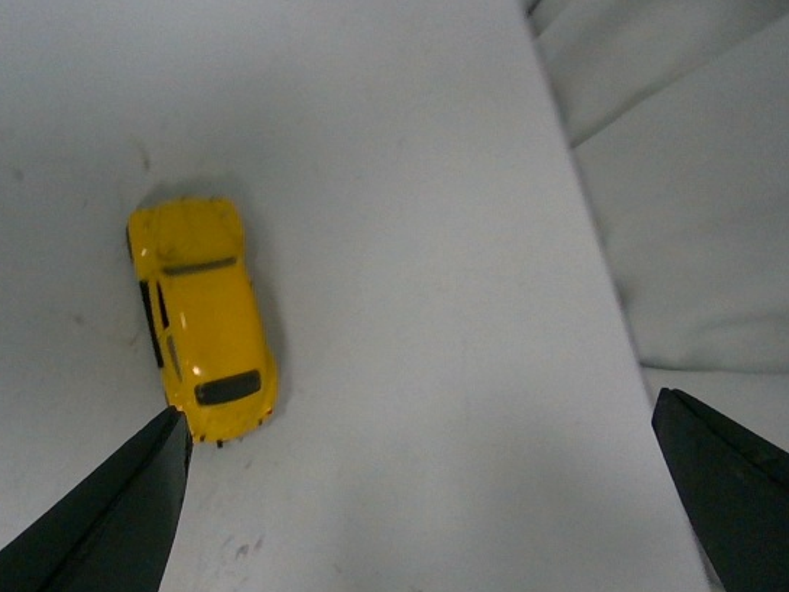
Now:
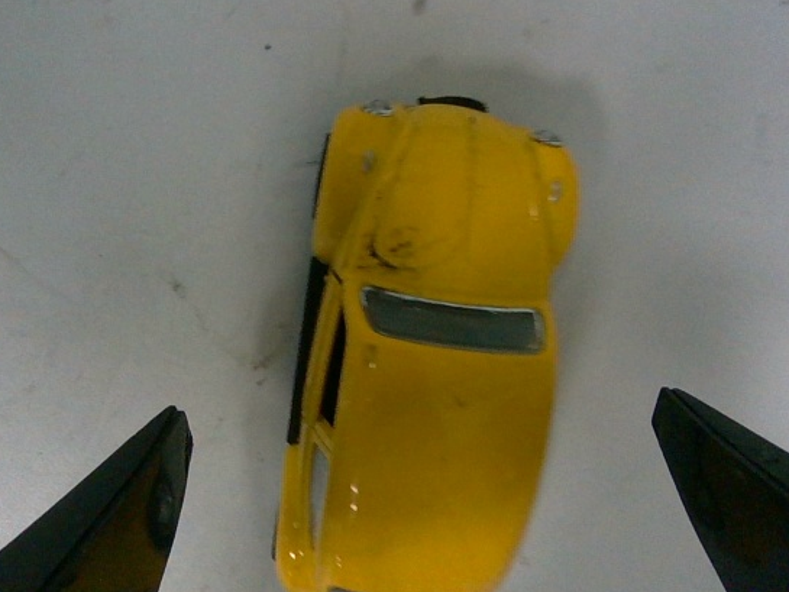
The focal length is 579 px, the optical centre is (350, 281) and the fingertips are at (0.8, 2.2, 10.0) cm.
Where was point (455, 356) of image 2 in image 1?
[204, 275]
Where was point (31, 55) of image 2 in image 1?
out of view
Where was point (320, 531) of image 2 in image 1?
[182, 369]
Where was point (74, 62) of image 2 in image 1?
out of view
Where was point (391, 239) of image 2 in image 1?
[166, 249]
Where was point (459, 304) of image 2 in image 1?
[202, 262]
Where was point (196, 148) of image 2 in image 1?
[65, 257]
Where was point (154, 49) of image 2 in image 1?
[31, 221]
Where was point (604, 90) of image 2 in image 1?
[241, 175]
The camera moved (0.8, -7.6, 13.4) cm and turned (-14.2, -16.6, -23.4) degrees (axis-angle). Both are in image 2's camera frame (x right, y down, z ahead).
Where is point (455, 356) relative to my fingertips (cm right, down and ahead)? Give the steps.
Match in image 1: (204, 275)
Lens distortion: small
With the camera's turn undone = (204, 275) rotated by (14.2, 16.6, 23.4) degrees = (413, 108)
Parallax in y = 108 - 356 = -248 px
Pixels from centre = 108 - 281 = -173 px
Depth = (focal length × move down - pixels from centre × move ahead) / parallax = (579 × (-7.6) - (-173) × 13.4) / (-248) = (-4400.4 - (-2318.2)) / (-248) = -2082.2 / (-248) = 8.4 cm
Right of the camera = (x - centre x) × depth / focal length = (455 - 350) × 8.4 / 579 = 1.5 cm
Down from the camera = (y - centre y) × depth / focal length = (356 - 281) × 8.4 / 579 = 1.1 cm
From the fingertips = (right, down, depth) - fingertips = (1.5, 1.1, 8.4) - (0.8, 2.2, 10.0) = (0.7, -1.1, -1.6) cm
Would closing now pinch that exact spot? no
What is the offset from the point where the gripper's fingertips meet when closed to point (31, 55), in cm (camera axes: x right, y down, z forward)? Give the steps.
Match in image 1: out of view, so can't triangulate
Depth ≈ 10.8 cm
Right of the camera = (x - centre x) × depth / focal length = (31 - 350) × 10.8 / 579 = -6.0 cm
Down from the camera = (y - centre y) × depth / focal length = (55 - 281) × 10.8 / 579 = -4.2 cm
From the fingertips = (right, down, depth) - fingertips = (-6.0, -4.2, 10.8) - (0.8, 2.2, 10.0) = (-6.8, -6.4, 0.8) cm
Would closing now pinch that exact spot? no
